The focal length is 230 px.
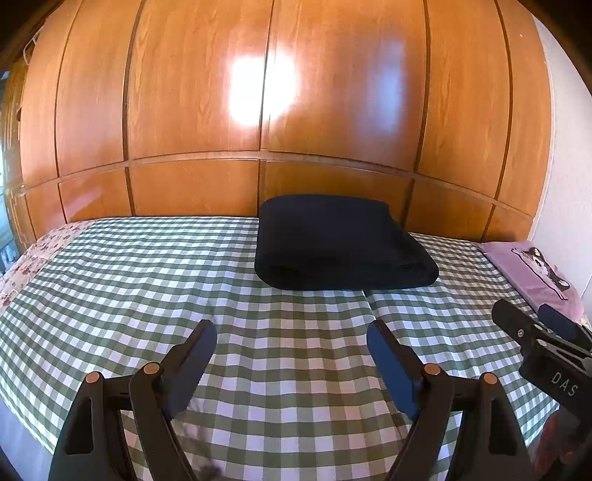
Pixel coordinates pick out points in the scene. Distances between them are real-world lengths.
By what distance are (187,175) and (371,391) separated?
564mm

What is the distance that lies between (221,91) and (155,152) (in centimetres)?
22.0

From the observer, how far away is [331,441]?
152 mm

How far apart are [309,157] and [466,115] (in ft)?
1.62

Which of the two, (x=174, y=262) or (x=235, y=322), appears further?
(x=174, y=262)

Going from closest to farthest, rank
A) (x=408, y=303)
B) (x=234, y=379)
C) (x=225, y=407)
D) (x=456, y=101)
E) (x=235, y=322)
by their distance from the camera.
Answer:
(x=225, y=407)
(x=234, y=379)
(x=235, y=322)
(x=408, y=303)
(x=456, y=101)

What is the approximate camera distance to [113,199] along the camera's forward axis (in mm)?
497

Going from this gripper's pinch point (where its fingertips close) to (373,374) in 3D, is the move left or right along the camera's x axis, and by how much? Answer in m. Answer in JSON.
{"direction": "right", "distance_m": 0.088}

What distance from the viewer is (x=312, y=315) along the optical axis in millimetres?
293

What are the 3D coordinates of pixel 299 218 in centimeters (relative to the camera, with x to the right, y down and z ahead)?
(1.1, -7.4, 43.7)

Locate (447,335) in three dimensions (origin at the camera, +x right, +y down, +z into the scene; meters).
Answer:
(0.228, 0.118, 0.268)

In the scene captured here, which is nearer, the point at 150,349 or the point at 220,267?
the point at 150,349

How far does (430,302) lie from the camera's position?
12.82 inches

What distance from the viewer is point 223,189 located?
52.2 cm

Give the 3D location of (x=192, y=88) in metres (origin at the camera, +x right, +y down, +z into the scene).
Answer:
(-0.229, -0.381, 0.376)

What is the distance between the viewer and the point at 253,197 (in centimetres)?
53.7

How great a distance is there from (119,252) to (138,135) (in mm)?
303

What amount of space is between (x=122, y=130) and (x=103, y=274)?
0.38 meters

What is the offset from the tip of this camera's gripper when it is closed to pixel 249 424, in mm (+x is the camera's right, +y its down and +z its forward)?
(-39, 117, 32)

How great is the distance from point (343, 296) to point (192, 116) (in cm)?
49.5

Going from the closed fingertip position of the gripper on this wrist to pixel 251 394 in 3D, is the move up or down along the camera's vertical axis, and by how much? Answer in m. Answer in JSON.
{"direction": "down", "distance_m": 0.100}

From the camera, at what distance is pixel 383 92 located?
40.4 cm

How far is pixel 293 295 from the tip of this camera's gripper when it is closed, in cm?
19.1

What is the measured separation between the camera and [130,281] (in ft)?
0.99

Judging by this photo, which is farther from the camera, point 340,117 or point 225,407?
point 340,117

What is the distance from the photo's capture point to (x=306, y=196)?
0.52 m

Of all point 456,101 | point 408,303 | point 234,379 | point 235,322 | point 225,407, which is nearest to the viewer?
point 225,407
